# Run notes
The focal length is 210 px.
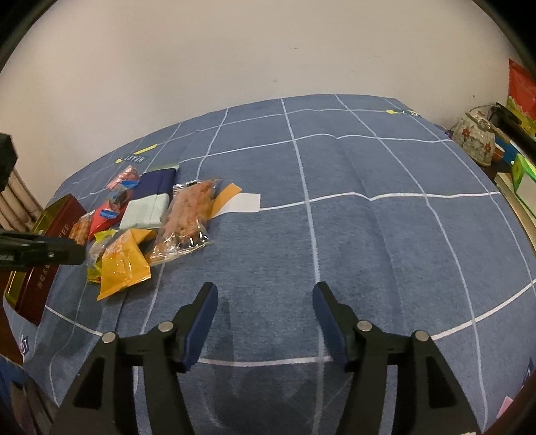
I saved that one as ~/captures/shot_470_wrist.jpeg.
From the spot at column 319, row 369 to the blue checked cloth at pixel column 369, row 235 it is 4 inches.
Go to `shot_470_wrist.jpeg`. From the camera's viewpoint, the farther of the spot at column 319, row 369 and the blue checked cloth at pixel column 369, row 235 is the blue checked cloth at pixel column 369, row 235.
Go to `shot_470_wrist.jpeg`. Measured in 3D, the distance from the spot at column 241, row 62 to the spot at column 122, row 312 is 19 inches.
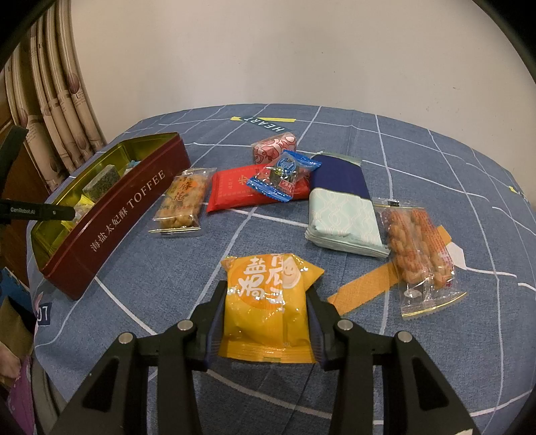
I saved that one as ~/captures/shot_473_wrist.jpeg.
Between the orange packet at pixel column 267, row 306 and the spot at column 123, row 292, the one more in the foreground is the orange packet at pixel column 267, row 306.
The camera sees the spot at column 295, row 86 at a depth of 15 inches.
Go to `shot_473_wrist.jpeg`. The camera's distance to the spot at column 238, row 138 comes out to 12 inches.
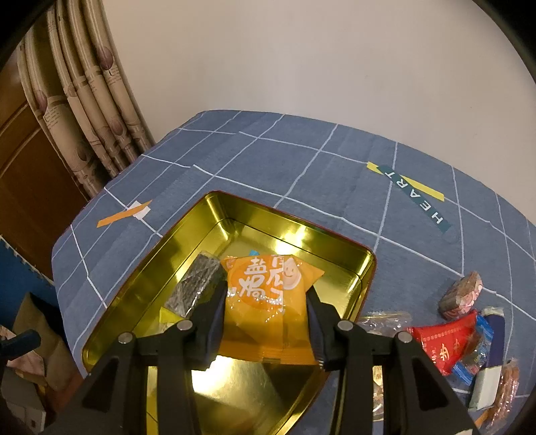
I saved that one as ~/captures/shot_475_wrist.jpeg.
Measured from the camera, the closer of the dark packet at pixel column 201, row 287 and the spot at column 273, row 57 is the dark packet at pixel column 201, row 287.
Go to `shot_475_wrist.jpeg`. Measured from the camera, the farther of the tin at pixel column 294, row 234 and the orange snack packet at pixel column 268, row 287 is the tin.
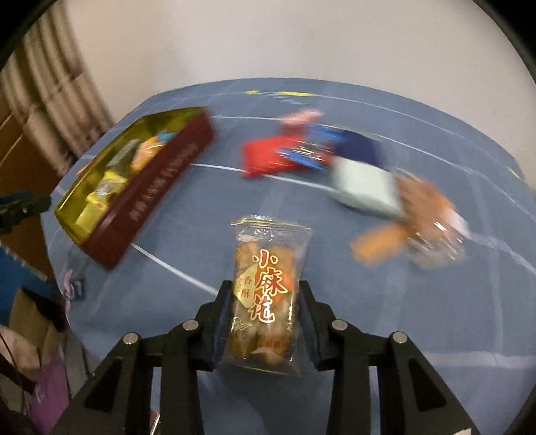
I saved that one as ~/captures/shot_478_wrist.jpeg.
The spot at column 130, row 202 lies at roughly 7 inches from the camera.
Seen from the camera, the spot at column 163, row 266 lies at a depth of 7 inches.
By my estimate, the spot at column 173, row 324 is 5 inches from the camera.
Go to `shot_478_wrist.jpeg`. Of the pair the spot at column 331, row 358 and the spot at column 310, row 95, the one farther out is the spot at column 310, row 95.
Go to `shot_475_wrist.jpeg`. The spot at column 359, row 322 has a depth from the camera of 6 inches.
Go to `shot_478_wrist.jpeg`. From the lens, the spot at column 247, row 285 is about 4 inches away.
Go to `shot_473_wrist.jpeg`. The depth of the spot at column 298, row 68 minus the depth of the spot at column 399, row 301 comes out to 9 inches.
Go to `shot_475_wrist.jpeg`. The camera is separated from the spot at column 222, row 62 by 14 inches.
